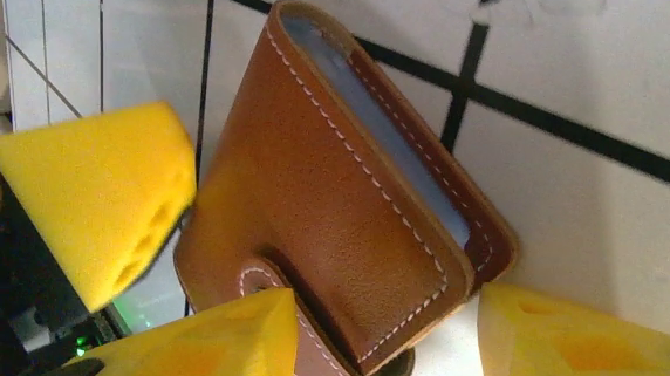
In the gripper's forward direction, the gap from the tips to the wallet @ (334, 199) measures 0.9 cm.
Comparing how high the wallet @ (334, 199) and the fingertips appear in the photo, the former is higher.
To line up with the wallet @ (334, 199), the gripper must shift left.
